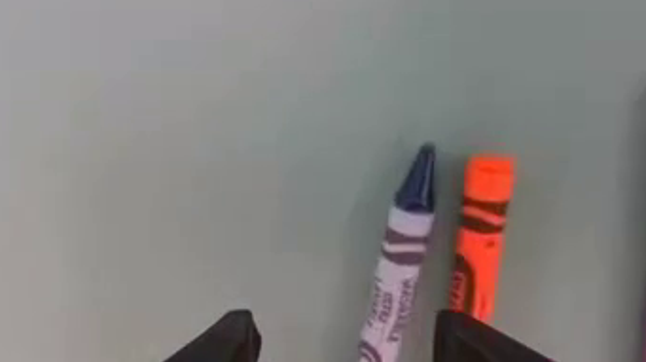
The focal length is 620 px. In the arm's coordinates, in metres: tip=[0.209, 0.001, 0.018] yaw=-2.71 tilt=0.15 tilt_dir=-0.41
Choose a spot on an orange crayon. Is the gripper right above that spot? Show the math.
Orange crayon: pixel (491, 169)
Where the gripper would land: (344, 341)
Offset right in the image ≈ 0.023 m
Offset up in the image ≈ 0.031 m
Image right, in the arm's axes = (cos(yaw), sin(yaw)) = (cos(-2.71), sin(-2.71)) = (-0.908, -0.418)
Image up, in the arm's axes = (-sin(yaw), cos(yaw)) = (0.418, -0.908)
Move = offset right · image right + offset up · image up = 0.023 · (-0.908, -0.418) + 0.031 · (0.418, -0.908) = (-0.008, -0.038) m
Goal = tip + move = (0.209, 0.001) + (-0.008, -0.038) = (0.201, -0.037) m
Length of the move = √((-0.008)² + (-0.038)²) = 0.039 m
Lined up (within 0.02 m)? 0.039 ≥ 0.02, so no
